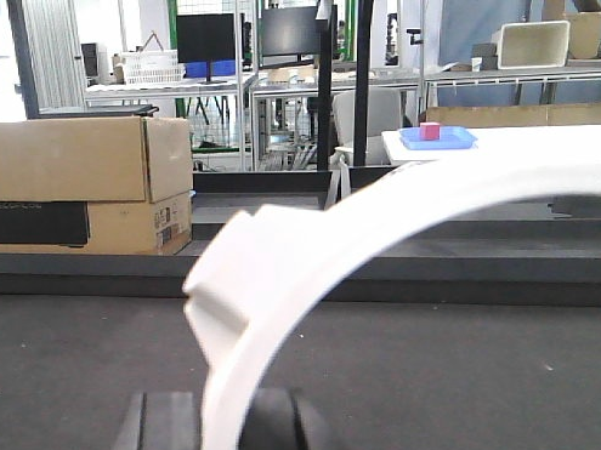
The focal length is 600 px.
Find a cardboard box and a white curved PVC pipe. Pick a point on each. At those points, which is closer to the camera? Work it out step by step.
Cardboard box: pixel (101, 187), depth ≈ 93.8 cm
White curved PVC pipe: pixel (277, 260), depth ≈ 8.7 cm
Compare the depths: 8.7 < 93.8
Closer: white curved PVC pipe
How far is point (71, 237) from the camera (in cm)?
98.0
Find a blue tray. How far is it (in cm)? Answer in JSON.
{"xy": [454, 138], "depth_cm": 194.2}
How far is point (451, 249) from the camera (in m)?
1.00
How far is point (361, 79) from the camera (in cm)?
166.5
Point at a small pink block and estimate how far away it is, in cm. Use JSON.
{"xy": [430, 127], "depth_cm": 195.9}
